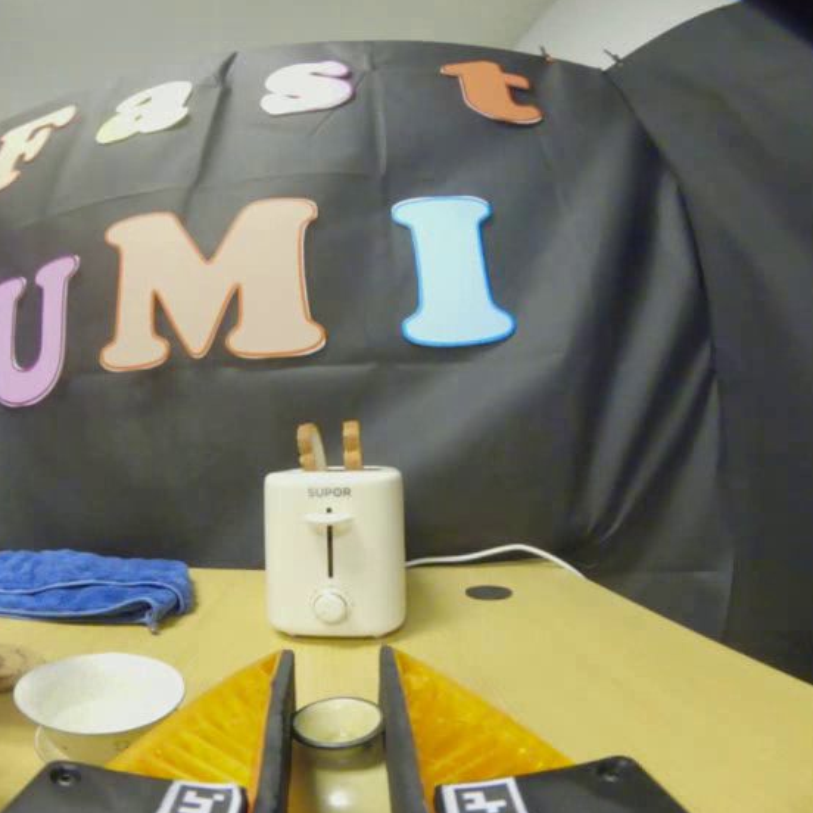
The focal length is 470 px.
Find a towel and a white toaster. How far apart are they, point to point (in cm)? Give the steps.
Towel: pixel (36, 583), depth: about 43.4 cm
White toaster: pixel (336, 507), depth: about 40.3 cm
Difference across the image: about 35.5 cm
Depth difference = 43.4 - 40.3 = 3.1 cm
Distance = sqrt(difference across the image^2 + depth difference^2) = sqrt(35.5^2 + 3.1^2) = 35.6 cm
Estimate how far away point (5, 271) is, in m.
0.741
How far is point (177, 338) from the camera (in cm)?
73.1
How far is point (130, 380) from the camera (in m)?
0.736
